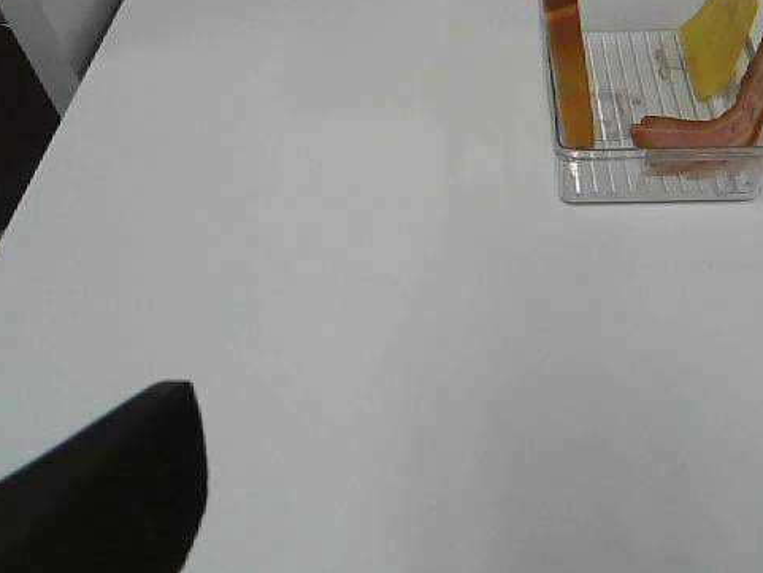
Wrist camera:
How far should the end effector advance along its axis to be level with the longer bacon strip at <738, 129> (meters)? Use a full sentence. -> The remaining forward travel before the fingers are even with the longer bacon strip at <738, 129> is 0.378 metres.
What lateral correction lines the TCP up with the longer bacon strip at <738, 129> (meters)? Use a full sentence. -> Seen from the wrist camera, the longer bacon strip at <738, 129> is offset from the fingertips by 0.157 metres to the right.
